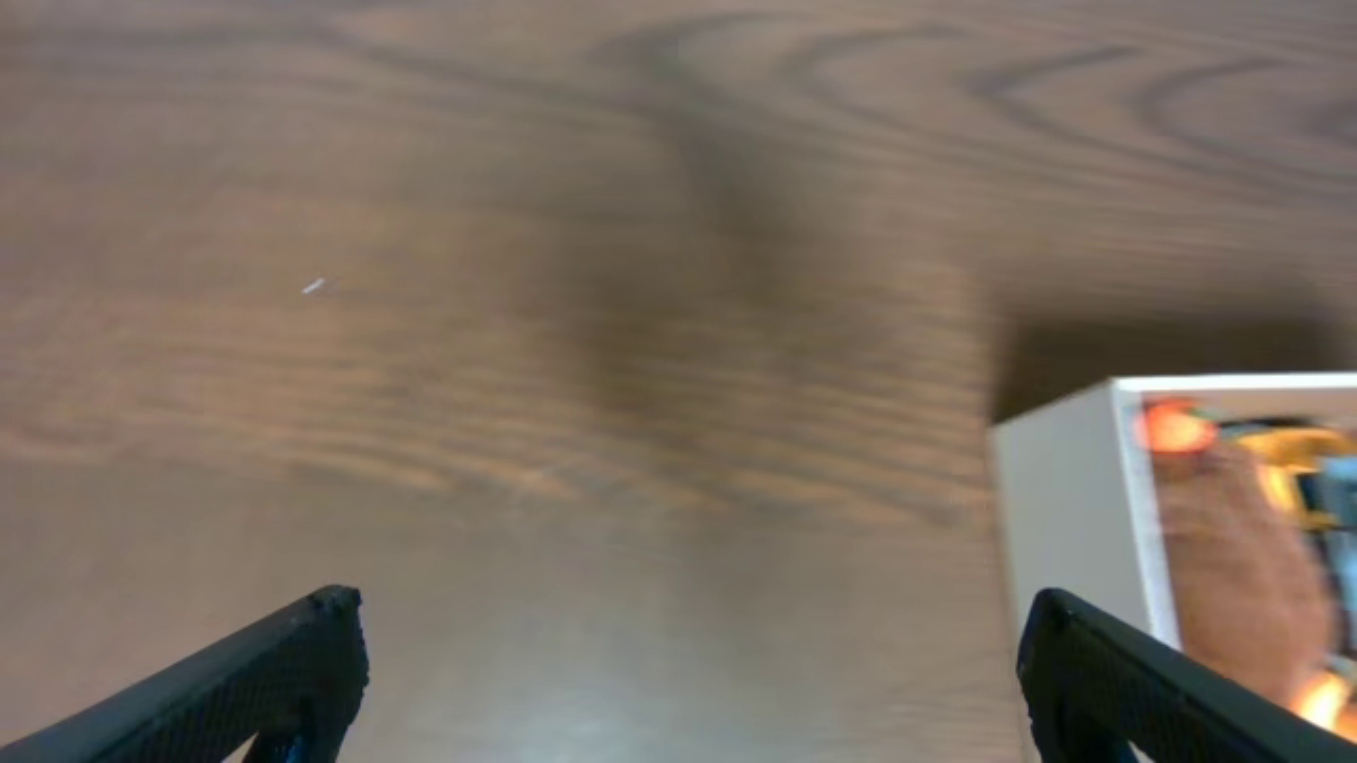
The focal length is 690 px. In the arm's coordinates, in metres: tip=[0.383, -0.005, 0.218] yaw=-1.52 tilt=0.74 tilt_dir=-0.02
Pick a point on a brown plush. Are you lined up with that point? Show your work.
Brown plush: pixel (1252, 590)
Spot straight below the gripper: (651, 594)
Error right in the picture ≈ 0.201 m
Error up in the picture ≈ 0.003 m
Picture right, in the arm's axes = (cos(yaw), sin(yaw)) = (cos(-1.52), sin(-1.52)) = (0.051, -0.999)
Picture up, in the arm's axes = (-sin(yaw), cos(yaw)) = (0.999, 0.051)
Move = error right × picture right + error up × picture up = 0.201 × (0.051, -0.999) + 0.003 × (0.999, 0.051) = (0.013, -0.201) m
Goal = tip + move = (0.383, -0.005) + (0.013, -0.201) = (0.396, -0.206) m
Length of the move = √(0.013² + (-0.201)²) = 0.201 m
Lined up (within 0.02 m)? 0.201 ≥ 0.02, so no
